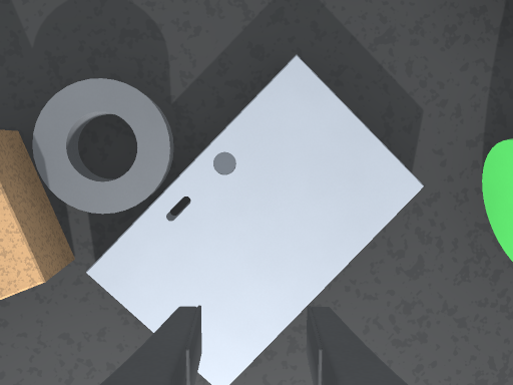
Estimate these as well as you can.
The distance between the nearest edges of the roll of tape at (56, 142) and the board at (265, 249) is 0.3cm.
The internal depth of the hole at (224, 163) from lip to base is 0.6cm.
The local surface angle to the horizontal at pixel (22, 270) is 0°.
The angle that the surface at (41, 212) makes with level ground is 90°.
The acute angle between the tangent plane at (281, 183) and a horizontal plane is 0°.
